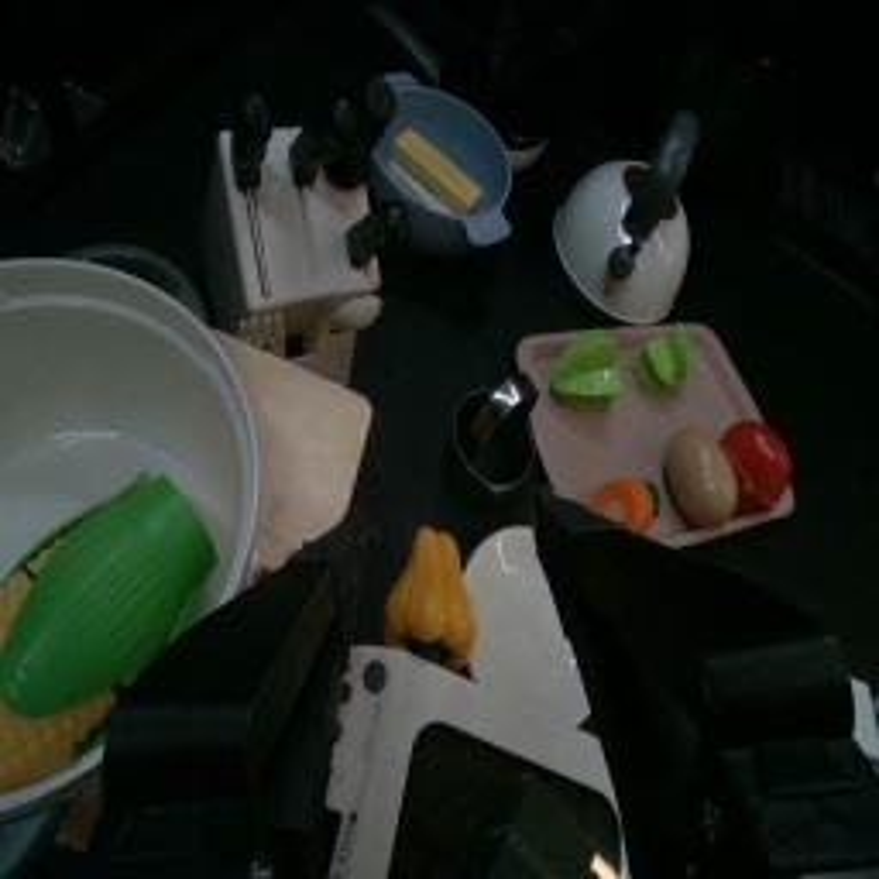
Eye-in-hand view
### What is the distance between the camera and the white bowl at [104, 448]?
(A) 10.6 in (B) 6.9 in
A

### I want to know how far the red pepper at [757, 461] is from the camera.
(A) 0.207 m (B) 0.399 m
B

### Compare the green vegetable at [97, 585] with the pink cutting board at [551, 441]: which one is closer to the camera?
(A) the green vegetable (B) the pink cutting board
A

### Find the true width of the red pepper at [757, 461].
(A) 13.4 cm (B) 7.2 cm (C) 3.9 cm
C

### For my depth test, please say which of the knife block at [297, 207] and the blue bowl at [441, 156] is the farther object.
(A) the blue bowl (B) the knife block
A

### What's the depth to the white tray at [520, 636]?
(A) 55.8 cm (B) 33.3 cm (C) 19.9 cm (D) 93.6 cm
B

